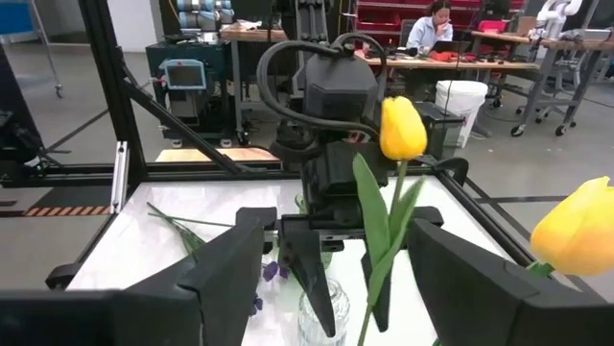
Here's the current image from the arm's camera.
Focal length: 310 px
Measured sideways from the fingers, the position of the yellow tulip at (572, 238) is 0.11 m right.
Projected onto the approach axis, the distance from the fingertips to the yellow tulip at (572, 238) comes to 0.02 m.
